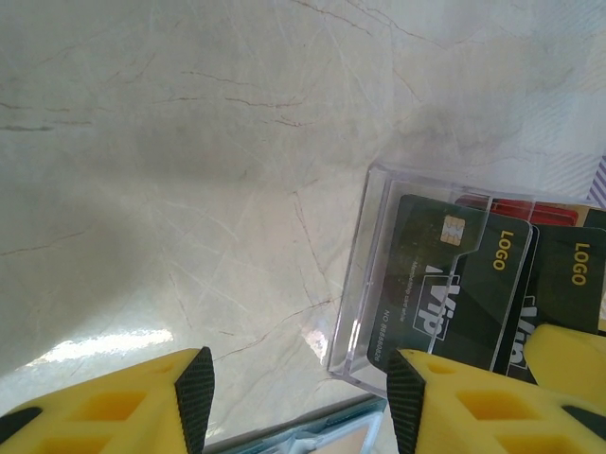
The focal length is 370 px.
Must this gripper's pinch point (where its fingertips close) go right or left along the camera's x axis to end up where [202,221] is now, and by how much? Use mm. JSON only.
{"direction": "left", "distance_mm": 30}

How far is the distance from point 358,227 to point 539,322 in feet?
0.262

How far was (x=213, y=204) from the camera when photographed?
0.374 ft

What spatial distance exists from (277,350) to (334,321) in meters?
0.034

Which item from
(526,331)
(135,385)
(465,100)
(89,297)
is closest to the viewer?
(135,385)

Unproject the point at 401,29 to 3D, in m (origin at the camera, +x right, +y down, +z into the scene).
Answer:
(0.042, -0.080, 0.148)

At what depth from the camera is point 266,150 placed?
12.1cm

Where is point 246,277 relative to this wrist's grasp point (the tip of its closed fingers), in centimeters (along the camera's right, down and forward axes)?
(-1.9, -1.8, 3.9)

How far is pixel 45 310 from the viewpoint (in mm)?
91

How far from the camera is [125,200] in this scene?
96 millimetres

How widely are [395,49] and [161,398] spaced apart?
0.147 m

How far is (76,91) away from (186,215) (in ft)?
0.136

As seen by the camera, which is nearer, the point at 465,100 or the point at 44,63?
the point at 44,63

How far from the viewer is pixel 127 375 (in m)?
0.073

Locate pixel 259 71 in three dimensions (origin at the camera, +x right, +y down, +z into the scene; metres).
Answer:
(-0.011, -0.047, 0.111)

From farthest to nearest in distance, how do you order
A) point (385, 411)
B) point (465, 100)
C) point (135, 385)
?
point (385, 411)
point (465, 100)
point (135, 385)

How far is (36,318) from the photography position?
3.54 inches

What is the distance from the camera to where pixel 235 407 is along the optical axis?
0.481 ft

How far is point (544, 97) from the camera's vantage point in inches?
10.91

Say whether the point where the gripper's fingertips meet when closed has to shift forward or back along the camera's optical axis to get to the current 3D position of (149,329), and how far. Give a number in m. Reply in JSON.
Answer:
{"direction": "forward", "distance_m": 0.018}

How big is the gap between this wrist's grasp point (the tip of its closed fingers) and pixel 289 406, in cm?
9.1

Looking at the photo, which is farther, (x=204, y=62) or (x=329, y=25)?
(x=329, y=25)

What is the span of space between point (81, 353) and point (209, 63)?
0.086m

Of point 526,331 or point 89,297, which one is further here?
point 526,331

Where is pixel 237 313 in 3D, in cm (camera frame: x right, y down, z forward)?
(-2.2, 3.1, 13.3)

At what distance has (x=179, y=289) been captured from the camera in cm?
11.4

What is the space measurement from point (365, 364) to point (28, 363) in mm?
147
